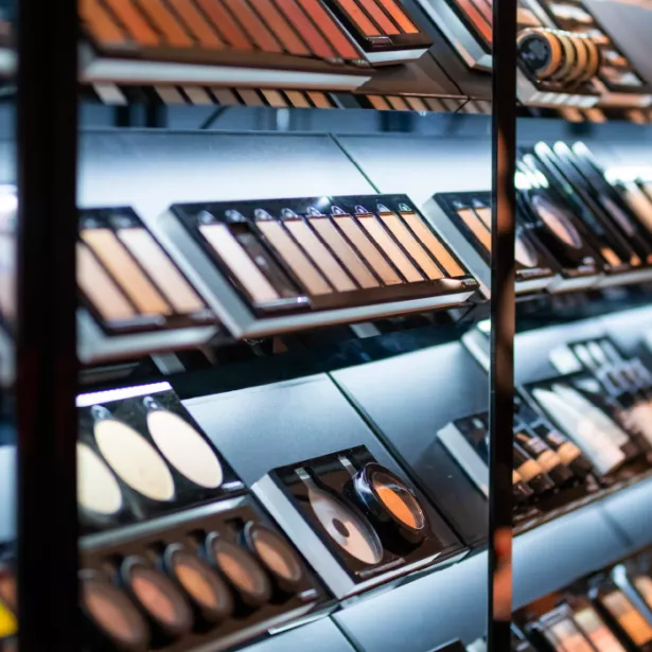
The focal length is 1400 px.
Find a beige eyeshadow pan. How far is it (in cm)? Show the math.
Position in the image: (125, 271)
Opposite edges: (89, 229), (162, 314)
Apparent span = √((162 - 89)² + (314 - 229)²) = 112 px
Physical span ≈ 8.4 cm
Distance from the camera = focal length · physical span / apparent span = 1400 · 8.4 / 112 = 105.0 cm
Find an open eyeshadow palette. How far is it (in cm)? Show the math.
Position in the image: (315, 262)
Opposite edges: (175, 252), (471, 275)
Apparent span = √((471 - 175)² + (275 - 252)²) = 297 px
Physical span ≈ 25.2 cm
Distance from the camera = focal length · physical span / apparent span = 1400 · 25.2 / 297 = 118.8 cm
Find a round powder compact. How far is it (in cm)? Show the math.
Position in the image: (134, 459)
Opposite edges: (97, 421), (171, 499)
Apparent span = √((171 - 97)² + (499 - 421)²) = 108 px
Physical span ≈ 8.6 cm
Distance from the camera = focal length · physical span / apparent span = 1400 · 8.6 / 108 = 111.5 cm
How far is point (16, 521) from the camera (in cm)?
92.8
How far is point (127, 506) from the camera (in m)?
1.08
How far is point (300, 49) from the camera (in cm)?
116.5
